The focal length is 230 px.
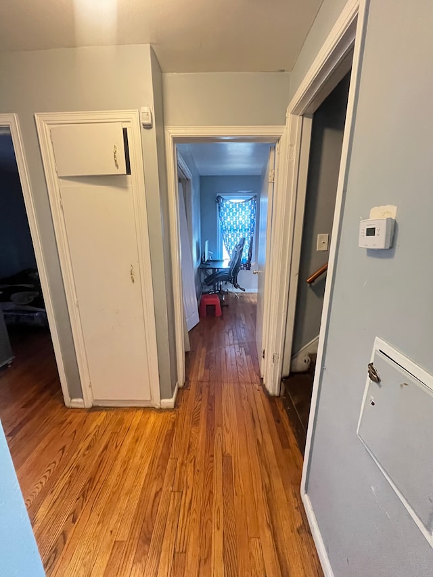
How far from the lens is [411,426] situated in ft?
1.81

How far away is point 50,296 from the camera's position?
65.4 inches

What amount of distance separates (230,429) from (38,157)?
2202 mm

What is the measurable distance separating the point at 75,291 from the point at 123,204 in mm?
702

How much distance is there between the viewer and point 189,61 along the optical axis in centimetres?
142

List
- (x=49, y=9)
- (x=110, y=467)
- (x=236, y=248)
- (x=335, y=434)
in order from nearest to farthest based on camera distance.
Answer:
(x=335, y=434)
(x=49, y=9)
(x=110, y=467)
(x=236, y=248)

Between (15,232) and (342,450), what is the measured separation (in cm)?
578

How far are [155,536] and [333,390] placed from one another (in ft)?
3.55

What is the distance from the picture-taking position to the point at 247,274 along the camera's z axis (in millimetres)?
5227

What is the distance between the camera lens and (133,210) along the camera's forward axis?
1.49 m

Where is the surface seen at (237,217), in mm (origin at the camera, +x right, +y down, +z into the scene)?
(481, -1604, 5234)

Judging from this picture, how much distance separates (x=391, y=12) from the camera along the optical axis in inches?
23.4

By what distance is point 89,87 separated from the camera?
1.37 metres

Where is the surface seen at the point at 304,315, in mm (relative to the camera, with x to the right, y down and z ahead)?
(702, 217, 1858)

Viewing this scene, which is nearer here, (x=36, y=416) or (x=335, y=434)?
(x=335, y=434)

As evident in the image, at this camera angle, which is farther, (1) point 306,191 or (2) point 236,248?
(2) point 236,248

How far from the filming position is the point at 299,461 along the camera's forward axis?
4.69 ft

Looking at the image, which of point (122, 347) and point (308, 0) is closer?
point (308, 0)

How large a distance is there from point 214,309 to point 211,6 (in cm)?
330

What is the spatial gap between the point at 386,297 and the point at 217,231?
4848 mm

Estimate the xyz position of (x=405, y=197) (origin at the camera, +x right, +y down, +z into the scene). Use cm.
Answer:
(47, -23, 57)

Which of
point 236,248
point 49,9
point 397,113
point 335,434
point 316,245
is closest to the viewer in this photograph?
point 397,113

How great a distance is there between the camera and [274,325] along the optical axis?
71.5 inches
